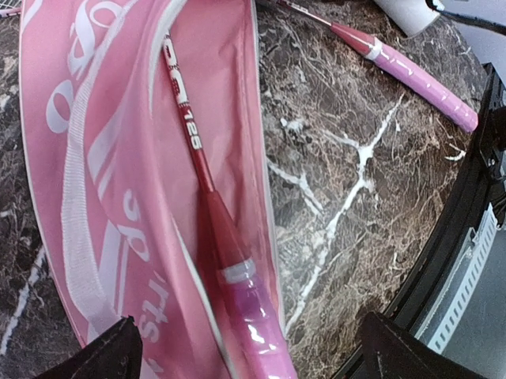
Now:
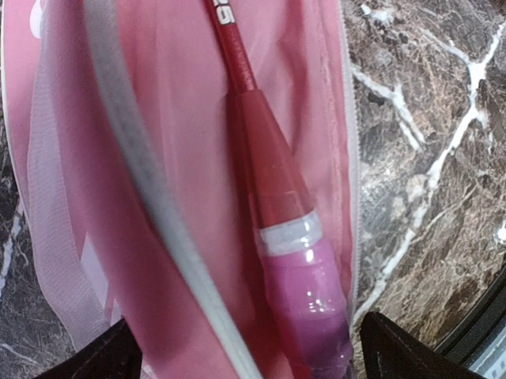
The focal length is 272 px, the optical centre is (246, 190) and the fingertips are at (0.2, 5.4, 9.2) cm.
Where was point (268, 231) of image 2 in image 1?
[225, 270]
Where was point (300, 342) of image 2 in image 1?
[250, 336]
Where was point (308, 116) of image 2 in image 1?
[244, 205]
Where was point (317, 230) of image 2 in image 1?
[253, 268]
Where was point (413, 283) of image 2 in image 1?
[325, 301]
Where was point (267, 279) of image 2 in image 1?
[226, 298]
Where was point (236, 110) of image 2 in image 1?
[203, 202]
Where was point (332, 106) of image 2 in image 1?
[257, 199]
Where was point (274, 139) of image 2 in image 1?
[226, 219]
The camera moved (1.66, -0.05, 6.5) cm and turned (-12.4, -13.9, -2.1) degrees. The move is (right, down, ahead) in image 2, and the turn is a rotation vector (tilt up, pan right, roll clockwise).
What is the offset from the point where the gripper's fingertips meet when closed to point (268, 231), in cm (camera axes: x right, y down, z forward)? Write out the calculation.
Match in image 1: (225, 270)
Lens distortion: small
With the camera's turn undone = (225, 270) rotated by (12.4, 13.9, 2.1) degrees = (289, 210)
Parallax in x = 289 - 268 = 21 px
Pixels from centre = 289 - 246 = 43 px
Depth = (focal length * move right - pixels from centre * move ahead) / parallax = (272 * 1.66 - 43 * 6.5) / 21 = (451.52 - 279.5) / 21 = 172.02 / 21 = 8.2 cm
Right of the camera = (x - centre x) * depth / focal length = (268 - 246) * 8.2 / 272 = 0.7 cm
Down from the camera = (y - centre y) * depth / focal length = (231 - 190) * 8.2 / 272 = 1.2 cm
From the fingertips = (right, down, depth) - fingertips = (0.7, 1.2, 8.2) - (0.2, 5.4, 9.2) = (0.5, -4.2, -1.0) cm
Between the fingers? no
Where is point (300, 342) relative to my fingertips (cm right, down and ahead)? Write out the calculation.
Match in image 1: (250, 336)
Lens distortion: large, but it mostly cancels out here
With the camera's turn undone = (250, 336) rotated by (12.4, 13.9, 2.1) degrees = (310, 271)
Parallax in y = 271 - 342 = -71 px
Pixels from centre = 271 - 190 = 81 px
Depth = (focal length * move down - pixels from centre * move ahead) / parallax = (272 * (-0.05) - 81 * 6.5) / (-71) = (-13.6 - 526.5) / (-71) = -540.1 / (-71) = 7.6 cm
Right of the camera: about 1.7 cm
Down from the camera: about 4.8 cm
From the fingertips = (right, down, depth) - fingertips = (1.7, 4.8, 7.6) - (0.2, 5.4, 9.2) = (1.5, -0.6, -1.6) cm
Between the fingers? maybe
